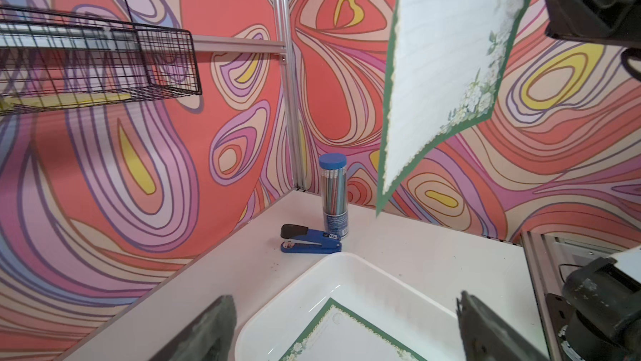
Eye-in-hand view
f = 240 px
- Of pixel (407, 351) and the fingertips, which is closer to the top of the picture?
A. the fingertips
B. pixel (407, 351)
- A.
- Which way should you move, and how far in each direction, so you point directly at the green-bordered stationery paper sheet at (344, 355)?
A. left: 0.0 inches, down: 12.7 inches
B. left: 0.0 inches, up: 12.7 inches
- A.
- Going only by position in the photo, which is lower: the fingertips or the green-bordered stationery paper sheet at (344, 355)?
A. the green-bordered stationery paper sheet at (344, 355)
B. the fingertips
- A.
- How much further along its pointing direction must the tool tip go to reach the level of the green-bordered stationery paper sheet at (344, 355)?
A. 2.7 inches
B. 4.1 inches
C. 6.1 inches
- C.
